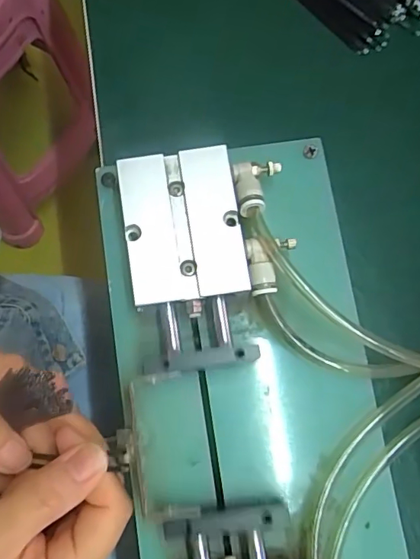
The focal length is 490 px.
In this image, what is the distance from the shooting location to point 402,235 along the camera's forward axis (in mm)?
285

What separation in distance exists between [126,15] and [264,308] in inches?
26.01

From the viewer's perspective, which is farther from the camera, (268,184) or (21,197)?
(21,197)

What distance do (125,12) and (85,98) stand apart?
0.649ft

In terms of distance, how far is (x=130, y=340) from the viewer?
241 millimetres

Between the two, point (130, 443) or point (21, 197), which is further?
point (21, 197)

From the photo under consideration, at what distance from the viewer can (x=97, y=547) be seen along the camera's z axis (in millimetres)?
194

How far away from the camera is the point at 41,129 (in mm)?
1249

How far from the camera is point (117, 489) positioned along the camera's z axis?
0.675 ft

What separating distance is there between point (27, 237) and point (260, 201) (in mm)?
883

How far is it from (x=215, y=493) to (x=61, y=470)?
2.82 inches

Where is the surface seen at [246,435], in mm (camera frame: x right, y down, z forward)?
(17, 75, 232)

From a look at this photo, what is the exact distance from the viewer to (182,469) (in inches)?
8.89

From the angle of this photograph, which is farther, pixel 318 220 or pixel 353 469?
pixel 318 220

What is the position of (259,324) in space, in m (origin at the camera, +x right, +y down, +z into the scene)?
(0.023, 0.023, 0.244)

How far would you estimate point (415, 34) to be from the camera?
0.314 metres

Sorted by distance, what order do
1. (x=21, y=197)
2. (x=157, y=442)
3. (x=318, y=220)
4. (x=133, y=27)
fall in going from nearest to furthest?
(x=157, y=442) < (x=318, y=220) < (x=133, y=27) < (x=21, y=197)

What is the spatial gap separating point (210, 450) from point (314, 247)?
111mm

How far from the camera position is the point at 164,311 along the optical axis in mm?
229

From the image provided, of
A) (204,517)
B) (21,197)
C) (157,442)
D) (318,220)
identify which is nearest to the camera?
(204,517)

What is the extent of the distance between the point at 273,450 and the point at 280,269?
0.086 metres

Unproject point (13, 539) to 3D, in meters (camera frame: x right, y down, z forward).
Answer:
(-0.077, 0.102, 0.182)

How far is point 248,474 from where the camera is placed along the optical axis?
8.95 inches
